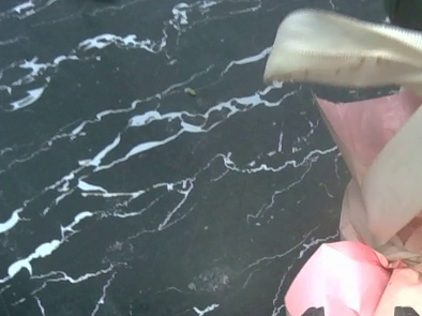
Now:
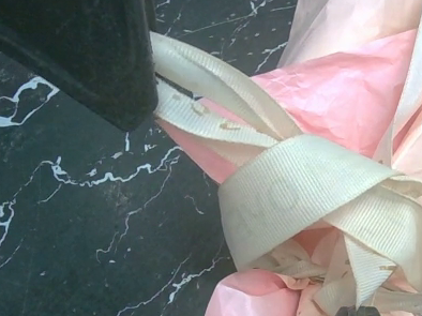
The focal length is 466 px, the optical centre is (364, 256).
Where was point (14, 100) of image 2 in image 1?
[205, 116]
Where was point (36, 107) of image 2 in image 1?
[219, 121]
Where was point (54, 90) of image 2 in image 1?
[232, 111]
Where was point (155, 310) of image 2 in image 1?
[287, 262]
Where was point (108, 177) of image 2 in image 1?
[263, 167]
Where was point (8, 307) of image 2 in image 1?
[177, 248]
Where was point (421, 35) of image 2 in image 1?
out of view
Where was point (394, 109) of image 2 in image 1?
out of view
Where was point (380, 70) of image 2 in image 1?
out of view
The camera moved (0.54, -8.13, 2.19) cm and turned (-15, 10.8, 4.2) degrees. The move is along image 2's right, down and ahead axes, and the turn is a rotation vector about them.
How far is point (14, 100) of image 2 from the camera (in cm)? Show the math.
Same point in image 1: (205, 116)
Lens distortion: too large to triangulate
Depth by eye ≈ 23.5 cm
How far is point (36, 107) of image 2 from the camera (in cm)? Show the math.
Same point in image 1: (219, 121)
Lens distortion: small
Corrected for the turn = (219, 121) rotated by (15, -10.8, -4.2) degrees = (71, -29)
Parallax in y = -29 − 107 = -136 px
Pixels from centre = -29 − 256 = -285 px
Depth = (focal length × move down − pixels from centre × move ahead) / parallax = (466 × (-8.13) − (-285) × 2.19) / (-136) = (-3788.58 − (-624.15)) / (-136) = -3164.43 / (-136) = 23.3 cm
